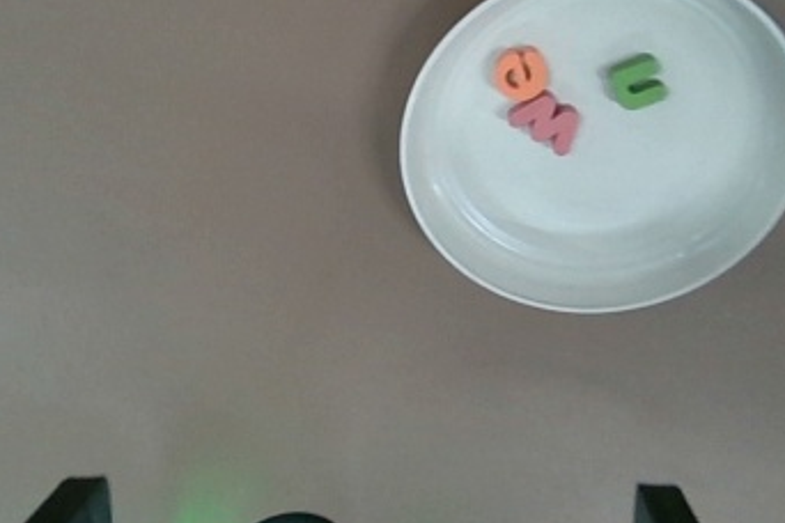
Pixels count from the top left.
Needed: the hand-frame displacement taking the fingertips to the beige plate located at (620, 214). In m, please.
right: 0.111m / up: 0.005m / forward: 0.313m

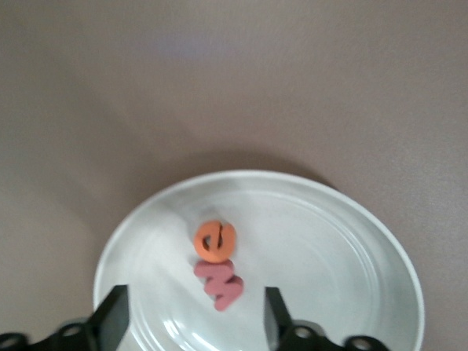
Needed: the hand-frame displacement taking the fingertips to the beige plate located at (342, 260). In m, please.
right: 0.087m / up: 0.014m / forward: 0.021m

